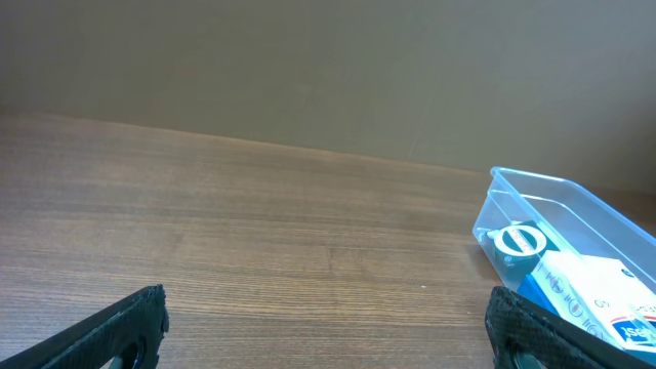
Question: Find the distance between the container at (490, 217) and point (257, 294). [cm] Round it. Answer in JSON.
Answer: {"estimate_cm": 31}

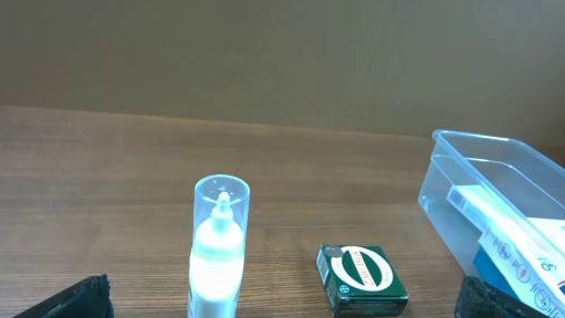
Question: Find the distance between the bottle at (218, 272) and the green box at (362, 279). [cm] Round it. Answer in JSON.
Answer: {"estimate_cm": 17}

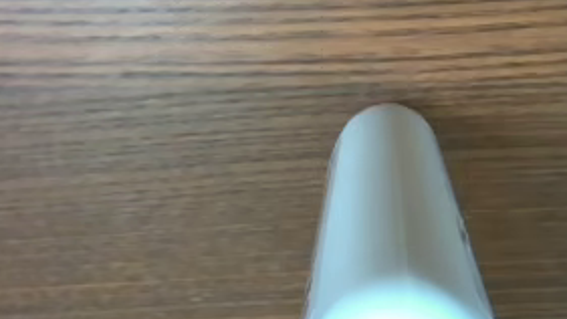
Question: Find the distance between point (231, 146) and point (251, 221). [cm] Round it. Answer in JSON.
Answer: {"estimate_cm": 2}

